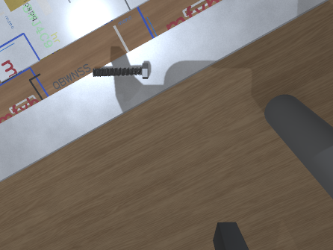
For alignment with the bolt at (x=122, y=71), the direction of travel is right.
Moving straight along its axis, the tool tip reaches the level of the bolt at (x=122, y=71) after 22.0 cm.
